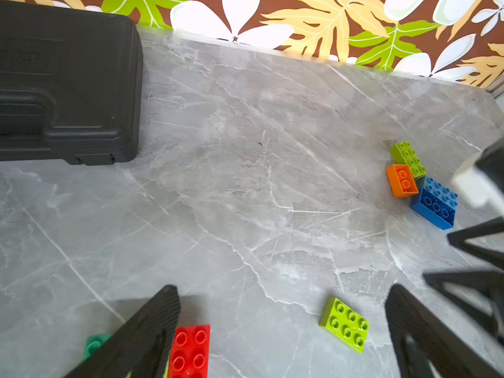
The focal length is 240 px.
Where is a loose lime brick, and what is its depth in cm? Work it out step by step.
Location: (345, 324)
Opposite edges: (337, 336), (354, 311)
Size in the image = √((354 - 337)² + (336 - 311)²) = 30 px
Actual size ≈ 3.2 cm
Depth = focal length · actual size / size in the image = 240 · 3.2 / 30 = 25.6 cm
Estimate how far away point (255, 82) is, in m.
0.419
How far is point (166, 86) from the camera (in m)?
0.363
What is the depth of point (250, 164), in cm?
34.3
